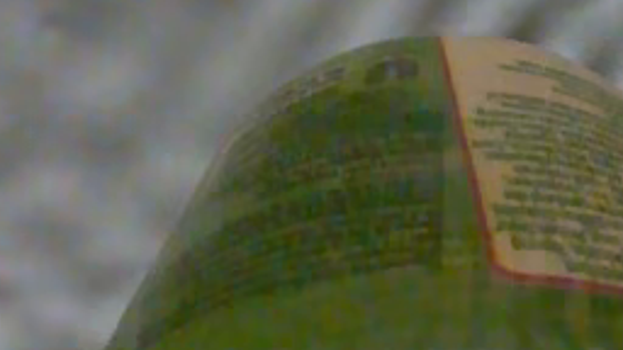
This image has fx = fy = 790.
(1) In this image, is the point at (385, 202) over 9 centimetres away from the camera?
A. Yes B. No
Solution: B
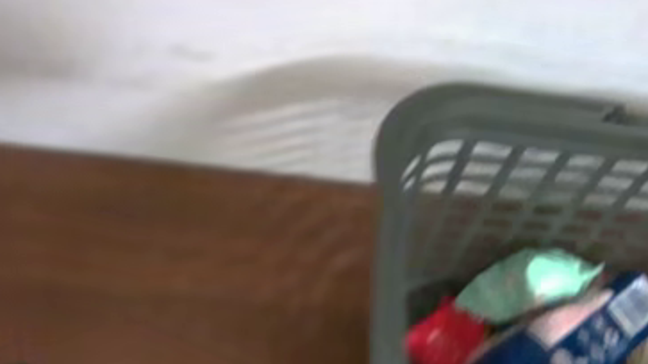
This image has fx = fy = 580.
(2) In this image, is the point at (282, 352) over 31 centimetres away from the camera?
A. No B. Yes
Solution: B
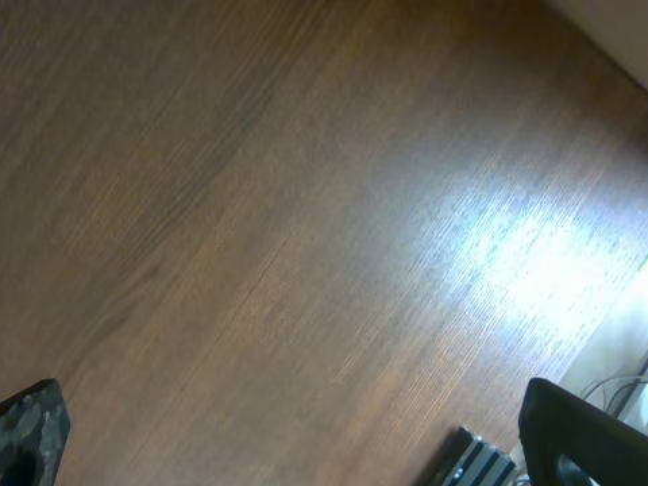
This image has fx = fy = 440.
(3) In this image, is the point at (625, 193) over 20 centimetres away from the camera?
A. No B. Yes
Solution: B
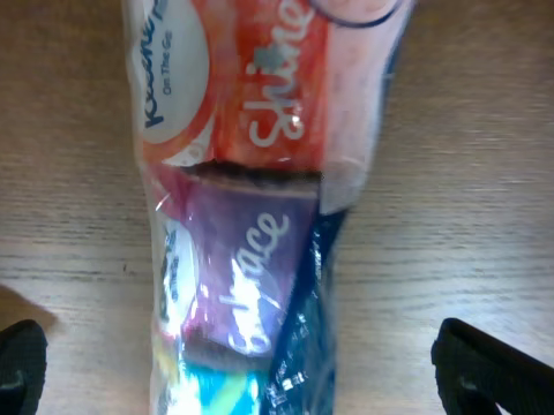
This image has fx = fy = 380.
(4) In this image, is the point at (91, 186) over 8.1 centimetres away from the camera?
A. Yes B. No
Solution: A
